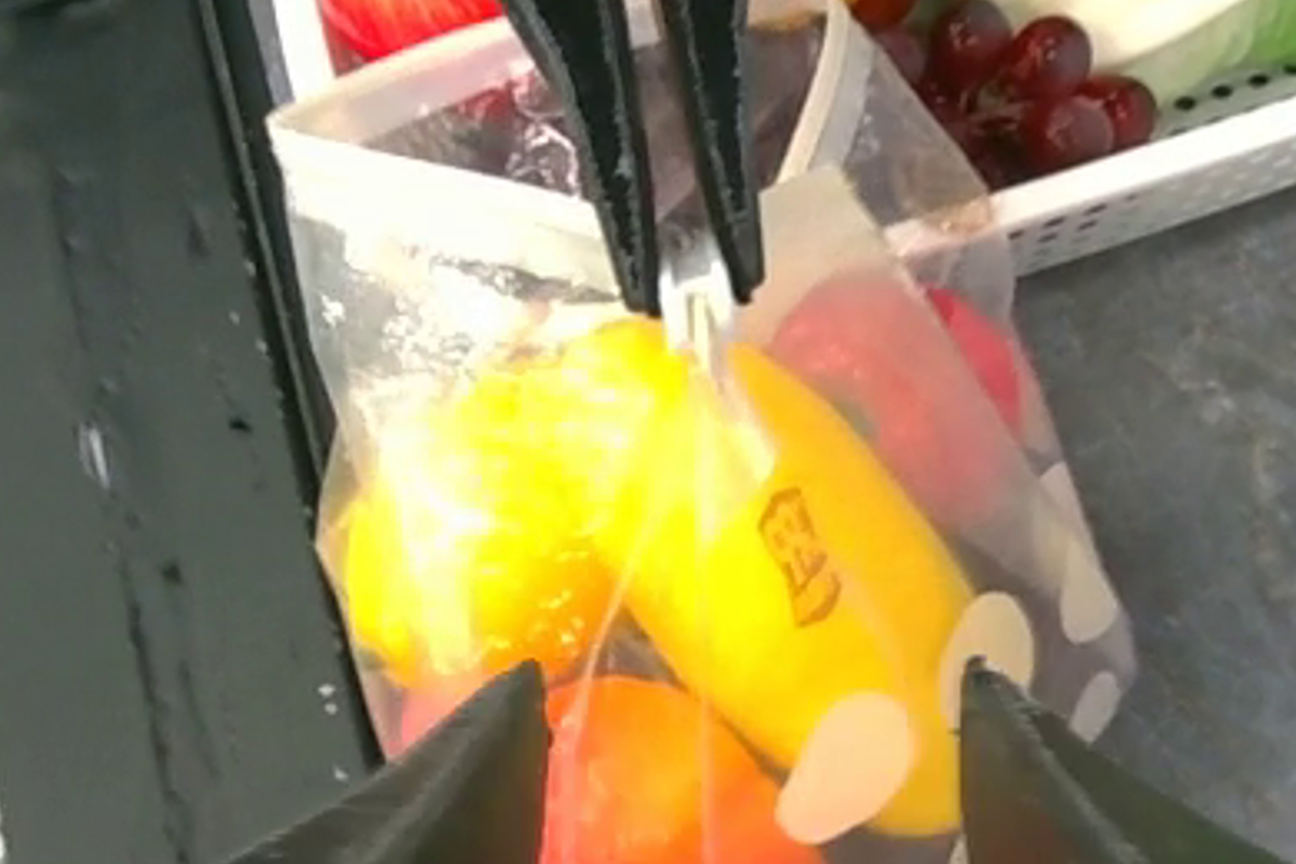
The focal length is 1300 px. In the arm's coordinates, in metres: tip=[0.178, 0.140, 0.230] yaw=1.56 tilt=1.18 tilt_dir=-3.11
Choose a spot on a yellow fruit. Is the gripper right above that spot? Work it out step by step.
Yellow fruit: pixel (792, 586)
Where the gripper would land: (799, 787)
Gap right in the image ≈ 0.002 m
Gap up in the image ≈ 0.029 m
Image right, in the arm's axes = (cos(yaw), sin(yaw)) = (cos(1.56), sin(1.56)) = (0.011, 1.000)
Image up, in the arm's axes = (-sin(yaw), cos(yaw)) = (-1.000, 0.011)
Move = gap right · image right + gap up · image up = 0.002 · (0.011, 1.000) + 0.029 · (-1.000, 0.011) = (-0.029, 0.002) m
New position = tip + move = (0.178, 0.140) + (-0.029, 0.002) = (0.149, 0.142) m
Distance to move = √((-0.029)² + 0.002²) = 0.029 m
Lined up (within 0.02 m)? 0.029 ≥ 0.02, so no
